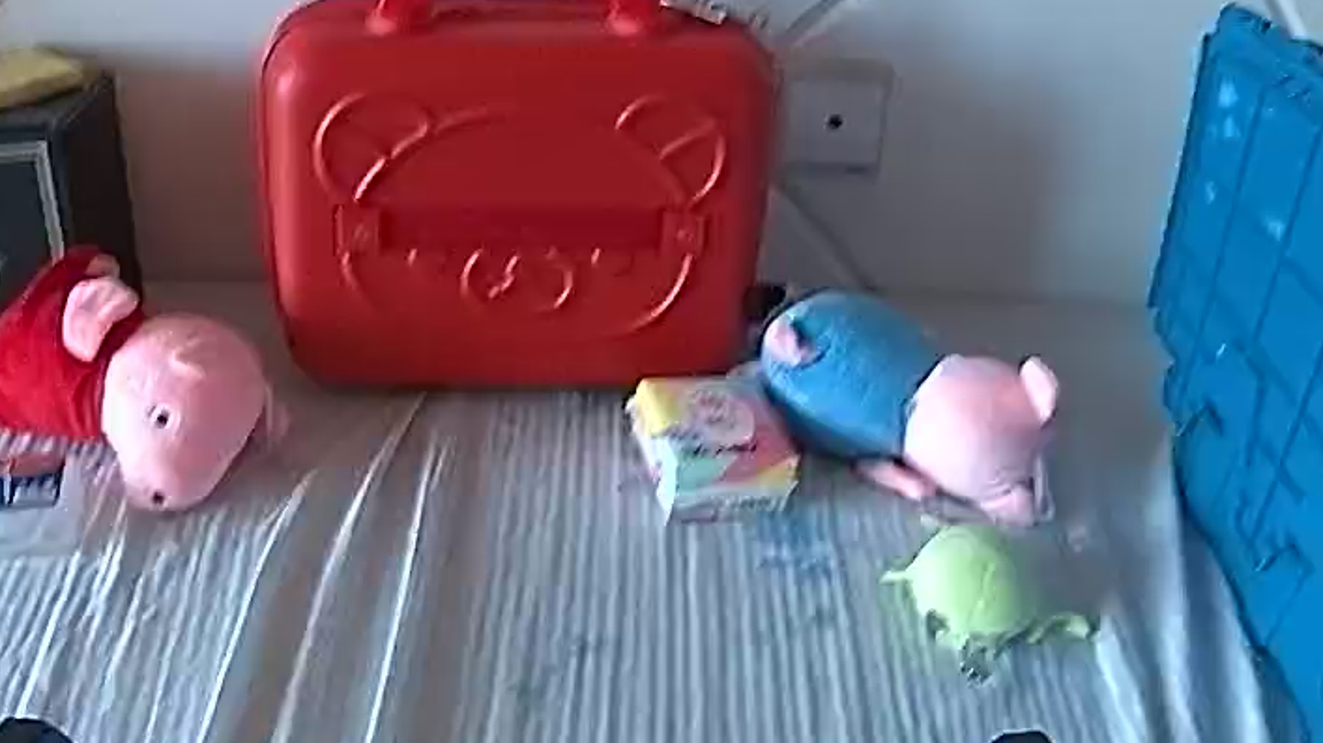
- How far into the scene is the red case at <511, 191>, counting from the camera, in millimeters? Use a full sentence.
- The picture puts the red case at <511, 191> at a depth of 631 millimeters.
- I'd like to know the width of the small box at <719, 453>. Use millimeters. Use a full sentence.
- The small box at <719, 453> is approximately 81 millimeters in width.
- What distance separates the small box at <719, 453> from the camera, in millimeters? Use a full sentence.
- The depth at the small box at <719, 453> is 612 millimeters.
